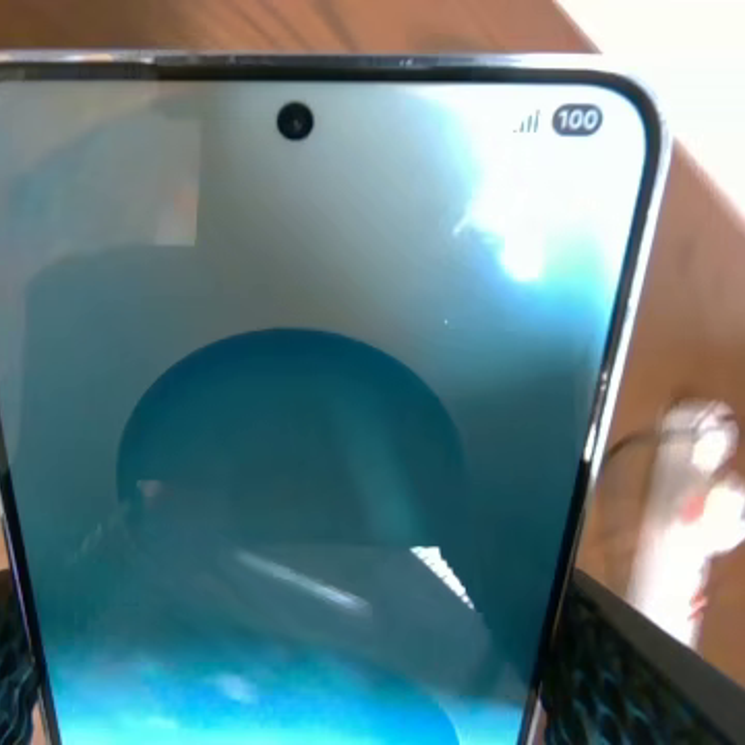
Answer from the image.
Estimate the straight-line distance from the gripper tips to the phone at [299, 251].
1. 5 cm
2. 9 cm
1. 5 cm
